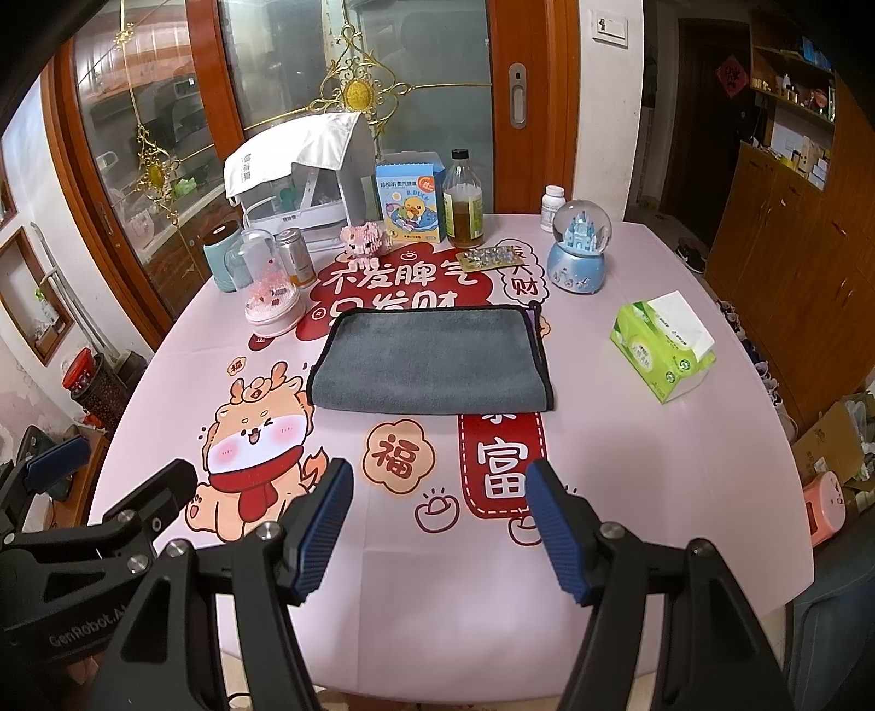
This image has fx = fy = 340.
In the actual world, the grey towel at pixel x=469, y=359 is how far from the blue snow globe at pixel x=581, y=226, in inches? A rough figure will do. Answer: 11 in
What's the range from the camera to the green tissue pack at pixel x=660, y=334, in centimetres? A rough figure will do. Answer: 36 cm
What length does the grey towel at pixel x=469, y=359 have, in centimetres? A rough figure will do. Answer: 30 cm
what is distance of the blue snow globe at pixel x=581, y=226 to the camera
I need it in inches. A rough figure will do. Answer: 18 in
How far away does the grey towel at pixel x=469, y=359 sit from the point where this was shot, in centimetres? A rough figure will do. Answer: 43 cm
